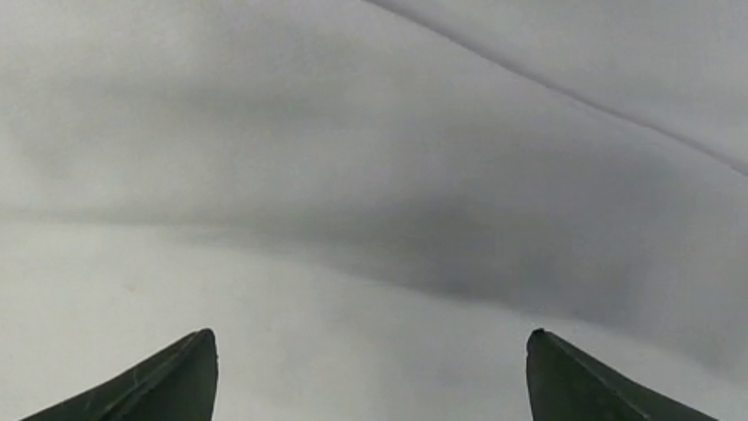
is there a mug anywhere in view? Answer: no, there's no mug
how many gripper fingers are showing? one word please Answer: two
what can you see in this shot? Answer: a pale, creased cloth-like surface and two dark gripper fingers.
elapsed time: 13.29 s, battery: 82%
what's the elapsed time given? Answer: 13.29 s
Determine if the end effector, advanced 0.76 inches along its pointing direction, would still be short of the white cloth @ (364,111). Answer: yes
